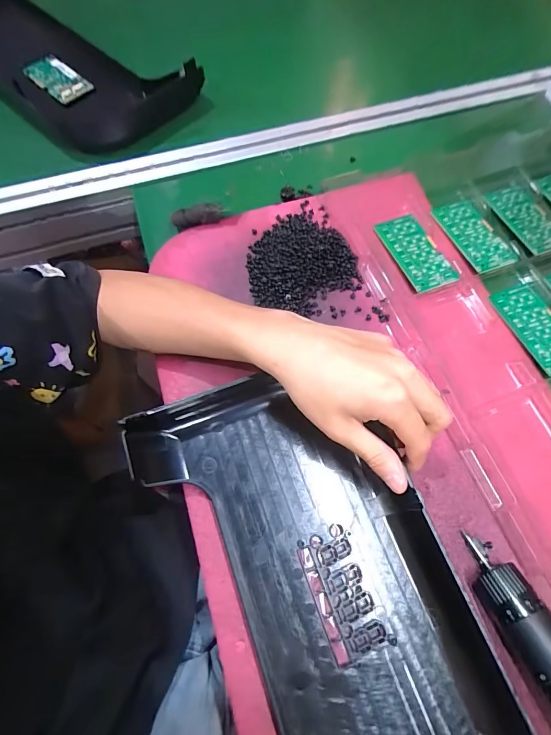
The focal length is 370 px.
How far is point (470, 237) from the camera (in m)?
0.397
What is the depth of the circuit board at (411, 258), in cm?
38.8
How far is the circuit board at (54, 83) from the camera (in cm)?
51.6
